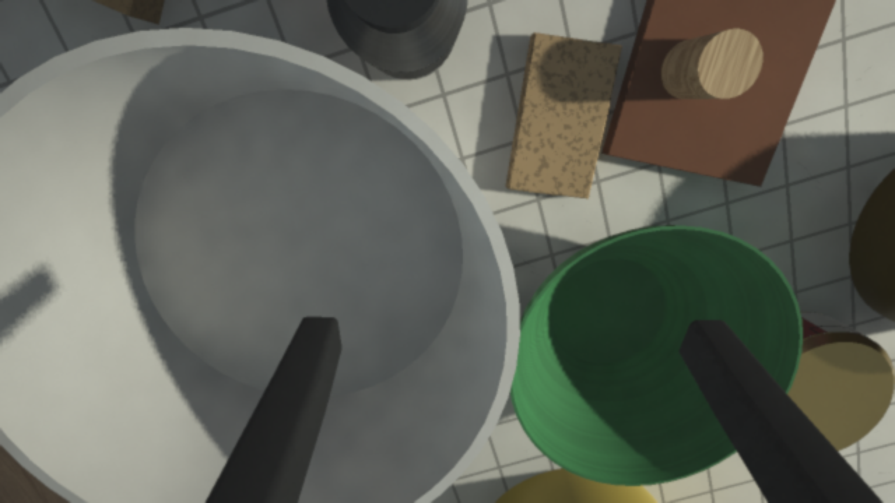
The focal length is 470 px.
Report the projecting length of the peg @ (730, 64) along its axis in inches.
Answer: 1.3
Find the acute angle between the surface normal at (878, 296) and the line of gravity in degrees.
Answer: 87
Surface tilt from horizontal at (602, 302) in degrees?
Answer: 0
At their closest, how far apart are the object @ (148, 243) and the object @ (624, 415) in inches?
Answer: 0.4
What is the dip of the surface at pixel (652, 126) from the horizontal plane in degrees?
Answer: 0
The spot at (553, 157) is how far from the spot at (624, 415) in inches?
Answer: 6.2
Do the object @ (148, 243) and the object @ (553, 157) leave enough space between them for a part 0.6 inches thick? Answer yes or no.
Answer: yes
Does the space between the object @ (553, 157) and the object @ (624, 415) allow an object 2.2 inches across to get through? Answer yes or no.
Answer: no
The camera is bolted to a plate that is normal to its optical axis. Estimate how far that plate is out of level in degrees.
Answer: 18
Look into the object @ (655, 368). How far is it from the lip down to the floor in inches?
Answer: 2.4
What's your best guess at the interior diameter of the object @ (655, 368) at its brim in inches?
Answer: 5.4
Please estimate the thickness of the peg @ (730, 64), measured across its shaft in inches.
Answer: 1.1
